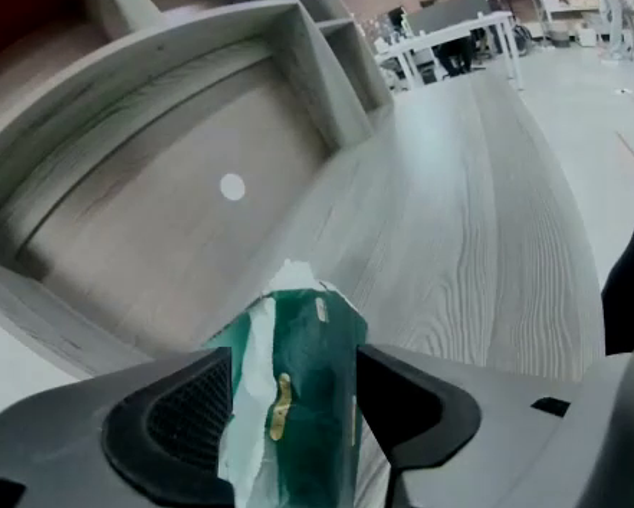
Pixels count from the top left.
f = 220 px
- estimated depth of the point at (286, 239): 36.8 centimetres.
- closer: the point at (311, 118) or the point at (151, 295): The point at (151, 295).
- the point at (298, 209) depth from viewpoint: 41.8 centimetres.
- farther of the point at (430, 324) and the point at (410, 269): The point at (410, 269).
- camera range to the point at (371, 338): 18.8 centimetres.
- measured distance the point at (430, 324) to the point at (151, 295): 34.8 centimetres.
